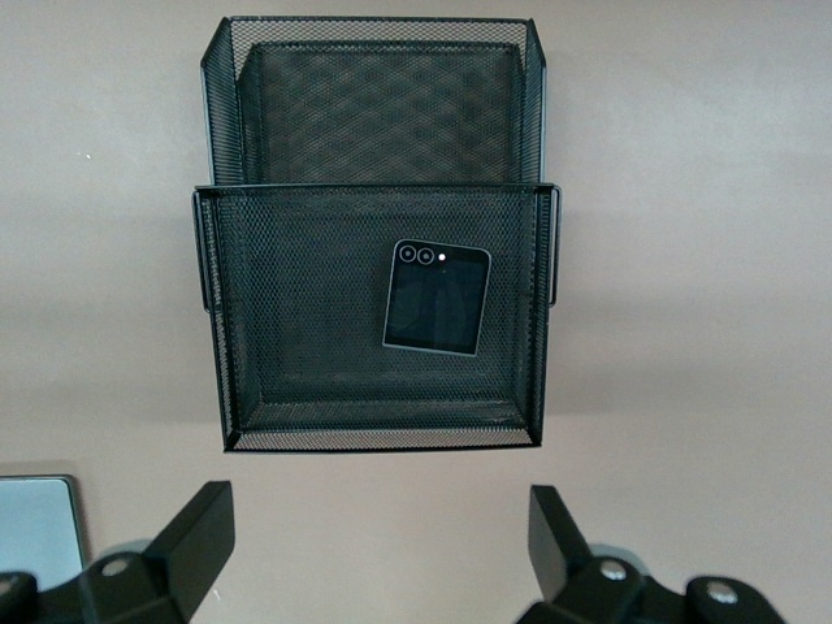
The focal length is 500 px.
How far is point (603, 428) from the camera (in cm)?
55.4
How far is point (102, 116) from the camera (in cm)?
47.2
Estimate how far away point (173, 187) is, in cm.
48.8
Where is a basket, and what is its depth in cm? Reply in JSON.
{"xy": [293, 254], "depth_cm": 49.8}
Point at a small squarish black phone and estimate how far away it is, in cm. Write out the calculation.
Position in the image: (437, 278)
Edge pixels: (431, 352), (443, 243)
Apparent span = √((443 − 431)² + (352 − 243)²) = 110 px
Physical span ≈ 8.2 cm
Distance from the camera = focal length × physical span / apparent span = 500 × 8.2 / 110 = 37.3 cm
